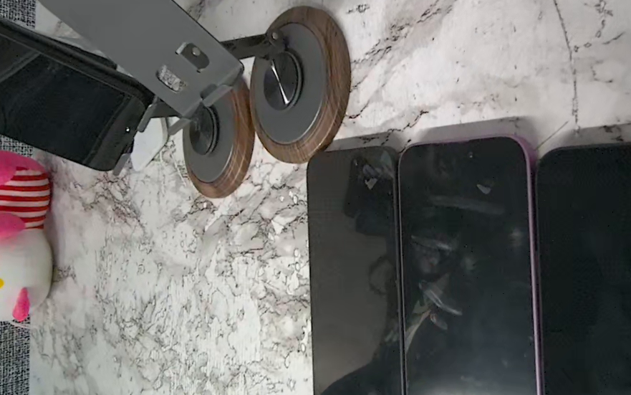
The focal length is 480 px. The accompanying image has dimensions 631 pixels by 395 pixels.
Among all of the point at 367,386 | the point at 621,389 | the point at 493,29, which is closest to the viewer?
the point at 621,389

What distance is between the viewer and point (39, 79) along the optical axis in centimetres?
31.0

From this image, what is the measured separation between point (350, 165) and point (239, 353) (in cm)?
17.2

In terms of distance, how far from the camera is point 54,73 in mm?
307

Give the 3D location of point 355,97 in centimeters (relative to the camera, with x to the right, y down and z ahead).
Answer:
(2.5, -5.5, 27.5)

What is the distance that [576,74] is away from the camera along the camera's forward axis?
180mm

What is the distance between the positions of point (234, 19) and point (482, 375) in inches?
11.32

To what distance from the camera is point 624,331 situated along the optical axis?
16.2 centimetres

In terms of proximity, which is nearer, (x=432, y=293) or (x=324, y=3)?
(x=432, y=293)

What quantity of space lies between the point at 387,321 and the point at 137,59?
0.184 metres

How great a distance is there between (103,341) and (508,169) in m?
0.497

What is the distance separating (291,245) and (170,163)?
0.583 feet

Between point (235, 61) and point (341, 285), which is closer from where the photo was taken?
point (235, 61)

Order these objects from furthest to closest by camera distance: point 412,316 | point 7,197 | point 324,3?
point 7,197, point 324,3, point 412,316

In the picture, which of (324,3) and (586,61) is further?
(324,3)

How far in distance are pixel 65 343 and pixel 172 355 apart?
276 mm

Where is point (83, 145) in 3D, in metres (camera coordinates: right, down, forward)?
(-0.148, -0.033, 0.343)

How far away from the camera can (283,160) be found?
0.316 m

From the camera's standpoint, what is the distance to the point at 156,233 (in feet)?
1.532

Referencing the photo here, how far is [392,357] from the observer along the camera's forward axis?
0.811ft

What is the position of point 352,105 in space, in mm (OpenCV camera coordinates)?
(23, -51, 278)

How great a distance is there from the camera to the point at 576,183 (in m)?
0.172

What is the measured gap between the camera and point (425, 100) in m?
0.239
